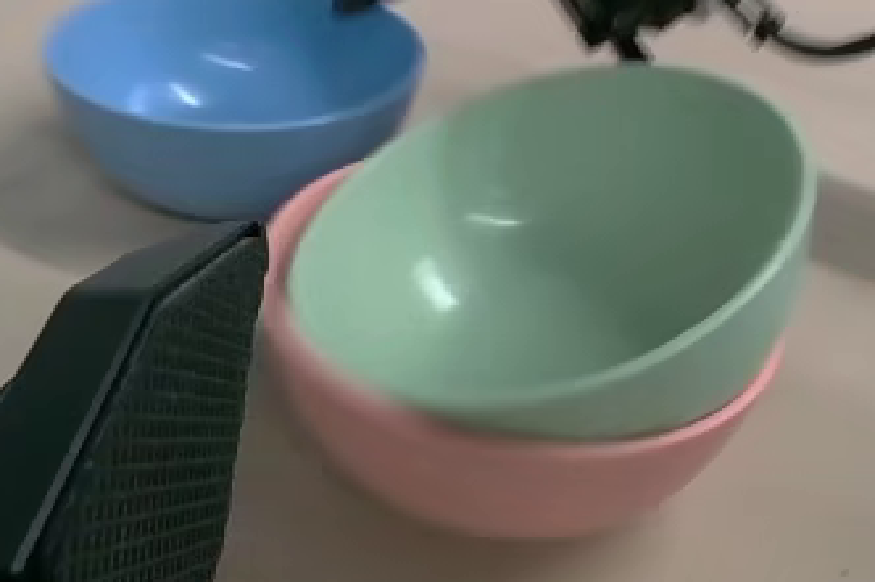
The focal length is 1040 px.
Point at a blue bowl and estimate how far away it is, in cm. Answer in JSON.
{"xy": [217, 93], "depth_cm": 42.1}
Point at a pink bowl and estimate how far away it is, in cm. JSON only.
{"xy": [475, 485], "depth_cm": 21.4}
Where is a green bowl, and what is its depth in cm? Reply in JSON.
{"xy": [570, 262], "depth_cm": 31.0}
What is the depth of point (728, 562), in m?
0.251
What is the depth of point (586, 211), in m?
0.313
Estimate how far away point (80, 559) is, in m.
0.060
